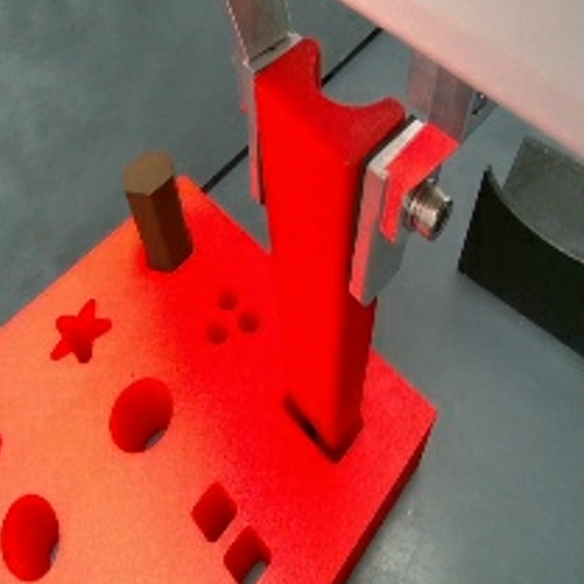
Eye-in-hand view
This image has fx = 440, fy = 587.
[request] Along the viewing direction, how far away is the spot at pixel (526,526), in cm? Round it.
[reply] 25 cm
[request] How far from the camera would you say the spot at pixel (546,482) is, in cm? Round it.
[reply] 27 cm
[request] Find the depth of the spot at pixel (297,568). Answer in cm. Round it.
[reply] 20 cm
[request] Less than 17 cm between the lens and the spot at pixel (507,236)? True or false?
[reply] false
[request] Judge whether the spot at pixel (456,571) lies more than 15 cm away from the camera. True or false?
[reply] true
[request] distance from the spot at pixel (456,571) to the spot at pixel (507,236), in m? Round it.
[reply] 0.17 m
